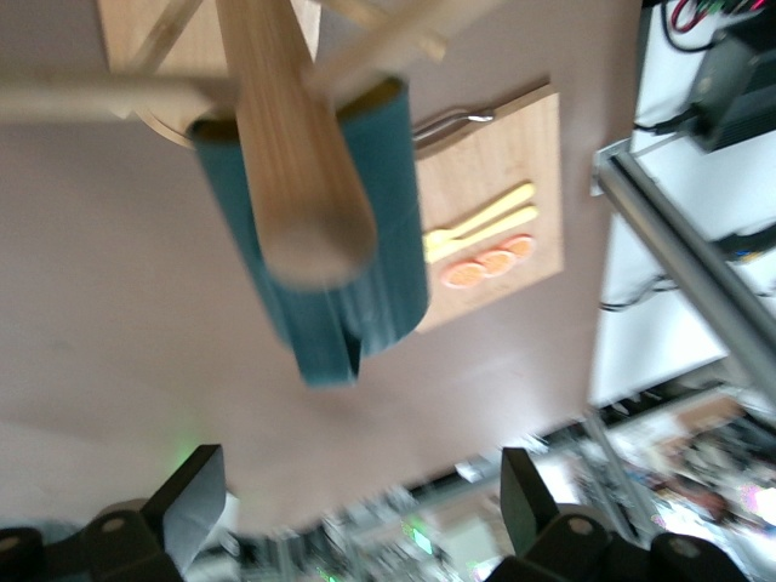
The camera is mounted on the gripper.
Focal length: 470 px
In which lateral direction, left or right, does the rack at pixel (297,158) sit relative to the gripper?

left

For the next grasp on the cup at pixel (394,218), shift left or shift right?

right

